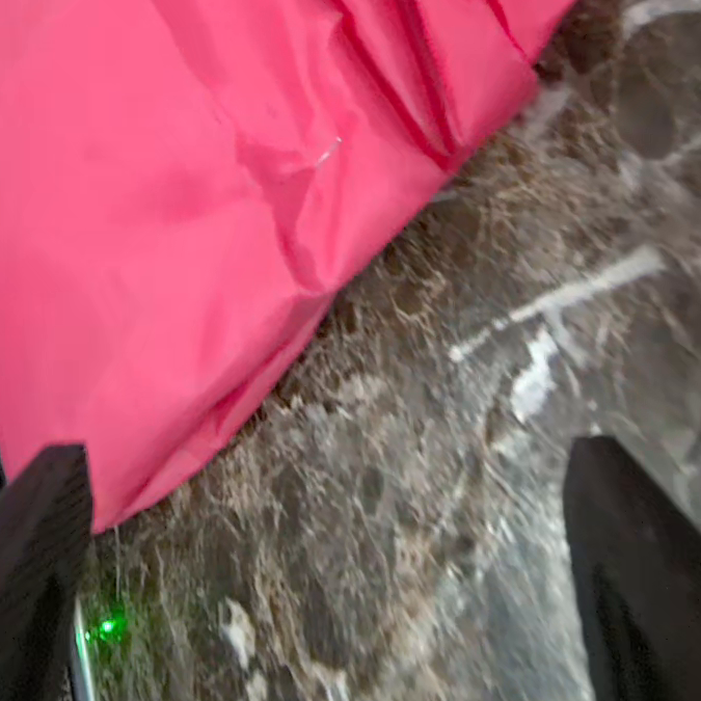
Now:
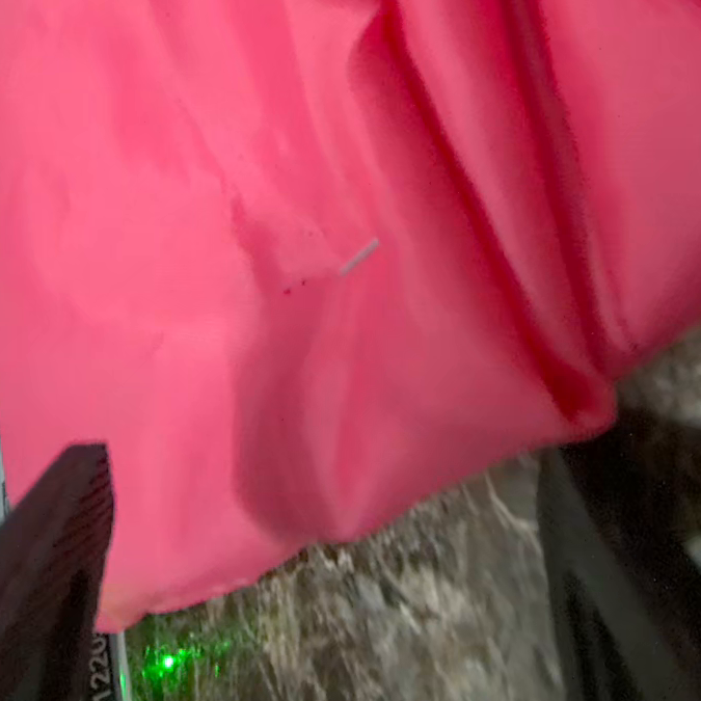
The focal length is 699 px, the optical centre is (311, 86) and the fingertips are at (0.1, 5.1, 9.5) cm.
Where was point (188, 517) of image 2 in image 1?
[213, 331]
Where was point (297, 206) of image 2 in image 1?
[288, 130]
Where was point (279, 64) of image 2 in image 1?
[278, 53]
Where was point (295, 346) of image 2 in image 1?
[291, 210]
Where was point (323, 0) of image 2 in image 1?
[311, 15]
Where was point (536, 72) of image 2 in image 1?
[418, 39]
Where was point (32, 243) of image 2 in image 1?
[22, 222]
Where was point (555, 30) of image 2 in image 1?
[425, 20]
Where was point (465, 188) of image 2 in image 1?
[391, 93]
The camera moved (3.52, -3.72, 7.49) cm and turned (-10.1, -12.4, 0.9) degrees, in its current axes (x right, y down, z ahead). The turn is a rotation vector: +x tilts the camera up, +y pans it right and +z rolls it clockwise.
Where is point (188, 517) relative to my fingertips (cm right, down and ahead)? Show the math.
Same point in image 1: (213, 331)
Lens distortion: small
With the camera's turn undone = (213, 331) rotated by (10.1, 12.4, -0.9) degrees = (369, 198)
Disparity in y = 198 - 517 = -319 px
Pixels from centre = 198 - 86 = 112 px
Depth = (focal length × move down - pixels from centre × move ahead) / disparity = (699 × (-3.72) - 112 × 7.49) / (-319) = (-2600.28 - 838.88) / (-319) = -3439.16 / (-319) = 10.8 cm
Right of the camera ≈ -1.9 cm
Down from the camera ≈ 6.2 cm
Offset = (right, down, depth) - fingertips = (-1.9, 6.2, 10.8) - (0.1, 5.1, 9.5) = (-2.0, 1.1, 1.3) cm
If I closed now, would that point be between the fingertips? maybe
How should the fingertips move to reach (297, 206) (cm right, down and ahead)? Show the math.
Same point in image 1: (288, 130)
Lens distortion: small
With the camera's turn undone = (288, 130) rotated by (10.1, 12.4, -0.9) degrees = (441, 5)
Disparity in y = 5 - 206 = -201 px
Pixels from centre = 5 - 86 = -81 px
Depth = (focal length × move down - pixels from centre × move ahead) / disparity = (699 × (-3.72) - (-81) × 7.49) / (-201) = (-2600.28 - (-606.69)) / (-201) = -1993.59 / (-201) = 9.9 cm
Right of the camera = (x - centre x) × depth / focal length = (297 - 311) × 9.9 / 699 = -0.2 cm
Down from the camera = (y - centre y) × depth / focal length = (206 - 86) × 9.9 / 699 = 1.7 cm
Offset = (right, down, depth) - fingertips = (-0.2, 1.7, 9.9) - (0.1, 5.1, 9.5) = (-0.3, -3.4, 0.4) cm
If I closed now, would that point be between the fingertips? no
